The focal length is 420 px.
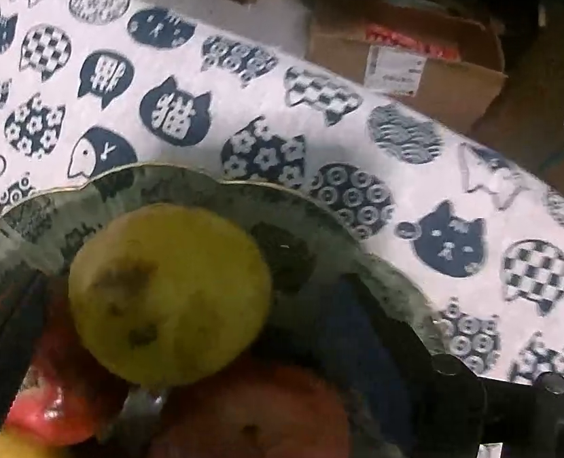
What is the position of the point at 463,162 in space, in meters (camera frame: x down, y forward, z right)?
(-0.030, 0.198, 0.094)

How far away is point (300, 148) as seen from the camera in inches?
7.94

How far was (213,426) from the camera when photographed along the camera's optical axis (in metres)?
0.129

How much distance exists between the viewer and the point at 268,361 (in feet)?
0.499

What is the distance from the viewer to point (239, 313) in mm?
119

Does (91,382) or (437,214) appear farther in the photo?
(437,214)

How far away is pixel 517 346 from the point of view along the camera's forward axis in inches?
6.95

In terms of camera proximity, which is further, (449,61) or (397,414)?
(449,61)

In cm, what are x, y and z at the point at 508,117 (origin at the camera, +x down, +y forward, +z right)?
(-12.5, 46.8, 29.7)

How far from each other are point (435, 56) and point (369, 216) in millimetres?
425

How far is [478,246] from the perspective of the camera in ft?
0.638

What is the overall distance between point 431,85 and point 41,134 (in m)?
0.469

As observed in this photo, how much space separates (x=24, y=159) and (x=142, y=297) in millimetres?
156

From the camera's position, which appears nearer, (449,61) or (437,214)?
(437,214)

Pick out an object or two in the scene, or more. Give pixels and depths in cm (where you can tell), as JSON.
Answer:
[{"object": "cat-print tablecloth", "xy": [274, 109], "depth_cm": 20.2}, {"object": "yellow fruit", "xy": [172, 293], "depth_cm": 10.9}, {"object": "dark patterned plate", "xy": [138, 174]}, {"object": "cardboard box", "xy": [410, 55], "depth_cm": 47.0}]

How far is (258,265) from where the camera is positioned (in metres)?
0.130

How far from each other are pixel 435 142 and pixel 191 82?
0.129 metres

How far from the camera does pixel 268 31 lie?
2.149 feet
